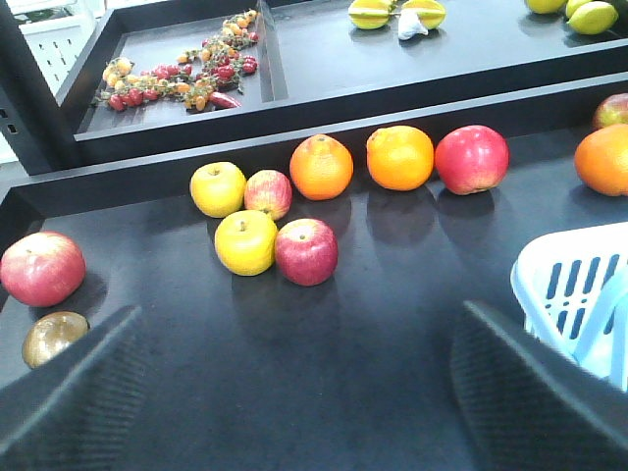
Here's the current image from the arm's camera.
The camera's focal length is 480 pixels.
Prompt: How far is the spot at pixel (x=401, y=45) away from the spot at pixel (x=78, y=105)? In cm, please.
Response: about 68.3 centimeters

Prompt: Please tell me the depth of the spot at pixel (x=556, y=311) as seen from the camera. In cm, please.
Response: about 44.2 centimeters

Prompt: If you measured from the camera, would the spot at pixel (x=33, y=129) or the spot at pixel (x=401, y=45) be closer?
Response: the spot at pixel (x=33, y=129)

